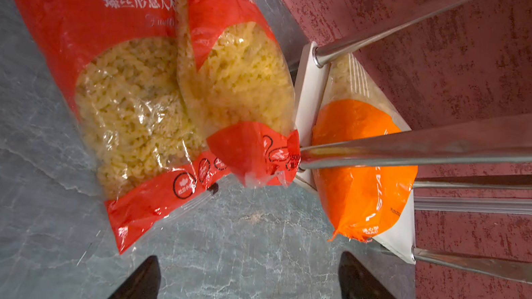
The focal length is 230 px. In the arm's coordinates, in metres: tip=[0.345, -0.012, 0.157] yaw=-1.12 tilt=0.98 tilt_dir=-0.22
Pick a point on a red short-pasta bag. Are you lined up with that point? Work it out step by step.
Red short-pasta bag: pixel (235, 83)
Going straight down, the gripper lands at: (141, 234)
Offset right in the picture ≈ 0.043 m
Offset up in the picture ≈ 0.114 m
Picture right, in the arm's axes = (cos(yaw), sin(yaw)) = (cos(-1.12), sin(-1.12)) = (0.436, -0.900)
Picture up, in the arm's axes = (-sin(yaw), cos(yaw)) = (0.900, 0.436)
Move = offset right * picture right + offset up * picture up = 0.043 * (0.436, -0.900) + 0.114 * (0.900, 0.436) = (0.121, 0.011) m
New position = tip + move = (0.345, -0.012) + (0.121, 0.011) = (0.466, -0.001) m
Distance to move = sqrt(0.121^2 + 0.011^2) = 0.121 m
Lined up (within 0.02 m)? 0.121 >= 0.02, so no
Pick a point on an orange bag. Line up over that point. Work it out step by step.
Orange bag: pixel (363, 194)
Going straight down, the gripper lands at: (141, 234)
Offset right in the picture ≈ 0.178 m
Offset up in the picture ≈ 0.028 m
Picture right, in the arm's axes = (cos(yaw), sin(yaw)) = (cos(-1.12), sin(-1.12)) = (0.436, -0.900)
Picture up, in the arm's axes = (-sin(yaw), cos(yaw)) = (0.900, 0.436)
Move = offset right * picture right + offset up * picture up = 0.178 * (0.436, -0.900) + 0.028 * (0.900, 0.436) = (0.103, -0.148) m
New position = tip + move = (0.345, -0.012) + (0.103, -0.148) = (0.448, -0.160) m
Distance to move = sqrt(0.103^2 + (-0.148)^2) = 0.180 m
Lined up already (within 0.02 m)? 0.180 >= 0.02, so no
